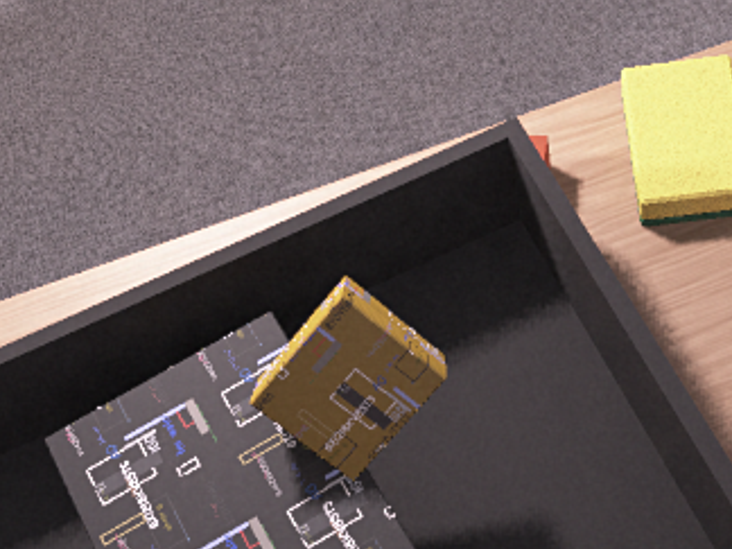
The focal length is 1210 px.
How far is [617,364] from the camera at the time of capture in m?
0.591

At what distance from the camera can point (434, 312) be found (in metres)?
0.656

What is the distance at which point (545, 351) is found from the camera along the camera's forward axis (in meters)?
0.629

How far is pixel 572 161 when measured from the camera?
695mm

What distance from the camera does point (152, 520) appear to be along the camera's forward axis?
55.6 centimetres

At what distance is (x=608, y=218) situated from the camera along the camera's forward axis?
0.669m

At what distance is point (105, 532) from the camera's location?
55.8cm

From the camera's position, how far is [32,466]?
2.148 feet

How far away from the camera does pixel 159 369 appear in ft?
2.157
